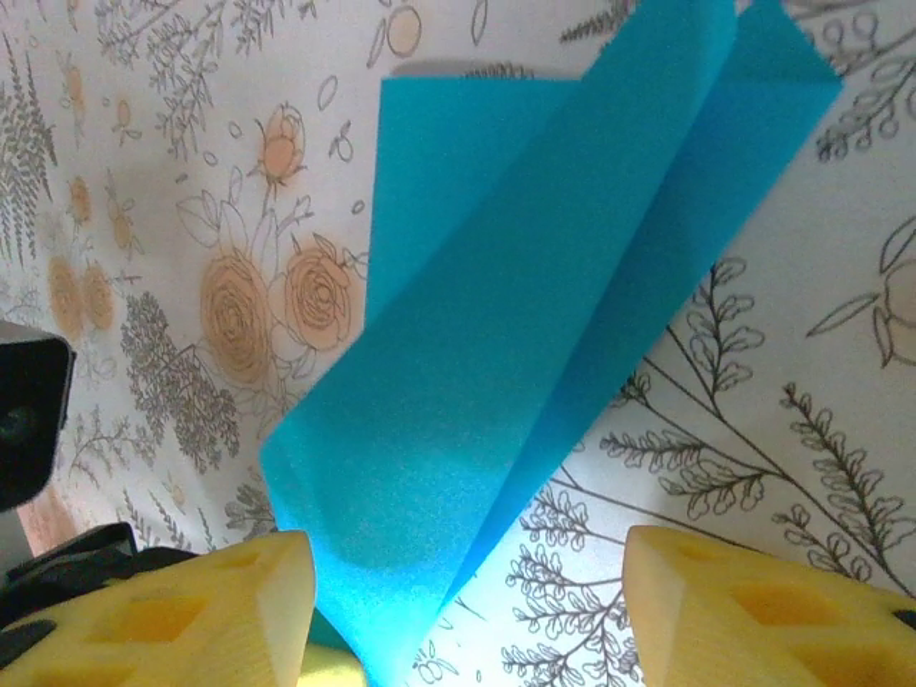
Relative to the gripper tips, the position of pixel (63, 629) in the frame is lower.
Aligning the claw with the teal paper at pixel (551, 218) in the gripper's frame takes 0.01 m to the right and 0.05 m up.
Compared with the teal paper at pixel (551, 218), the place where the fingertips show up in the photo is lower.
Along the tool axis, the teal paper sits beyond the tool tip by 0.02 m.
